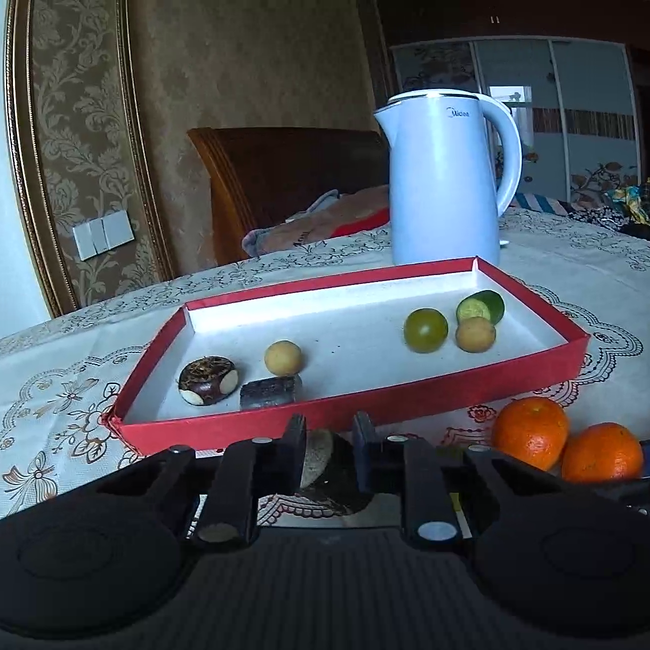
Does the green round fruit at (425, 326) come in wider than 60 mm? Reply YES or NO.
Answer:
NO
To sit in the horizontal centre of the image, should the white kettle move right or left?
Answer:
left
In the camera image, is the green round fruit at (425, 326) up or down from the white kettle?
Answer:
down
